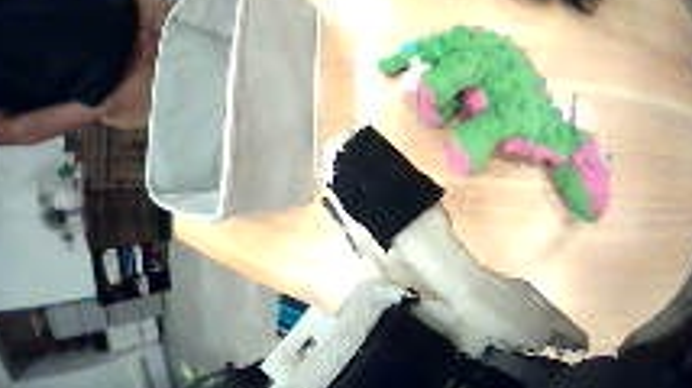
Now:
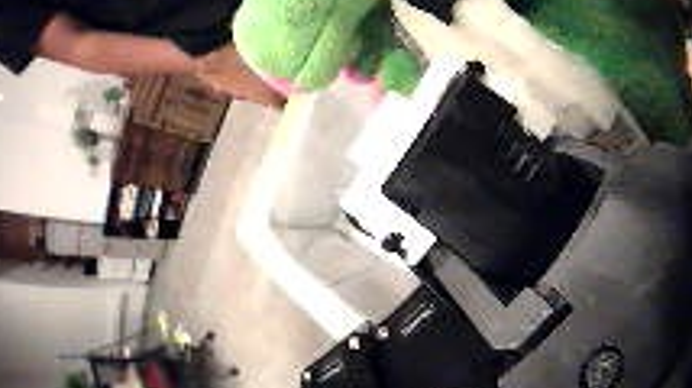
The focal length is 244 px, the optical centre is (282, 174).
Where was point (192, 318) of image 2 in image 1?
[209, 355]
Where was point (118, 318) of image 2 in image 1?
[144, 383]
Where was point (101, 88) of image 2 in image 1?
[55, 168]
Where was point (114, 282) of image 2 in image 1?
[129, 350]
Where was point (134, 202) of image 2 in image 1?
[117, 264]
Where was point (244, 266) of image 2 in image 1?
[232, 286]
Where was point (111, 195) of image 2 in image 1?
[94, 264]
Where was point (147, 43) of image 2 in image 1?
[62, 108]
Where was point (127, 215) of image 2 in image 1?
[115, 278]
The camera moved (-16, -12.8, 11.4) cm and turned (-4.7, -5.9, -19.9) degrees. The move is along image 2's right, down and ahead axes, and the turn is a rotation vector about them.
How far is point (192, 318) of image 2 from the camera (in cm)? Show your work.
Match in image 1: (209, 355)
Lens distortion: too large to triangulate
Depth by eye ~ 218.9 cm
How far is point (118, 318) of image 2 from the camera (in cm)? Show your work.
Match in image 1: (144, 383)
Lens distortion: too large to triangulate
Depth by eye ~ 285.7 cm
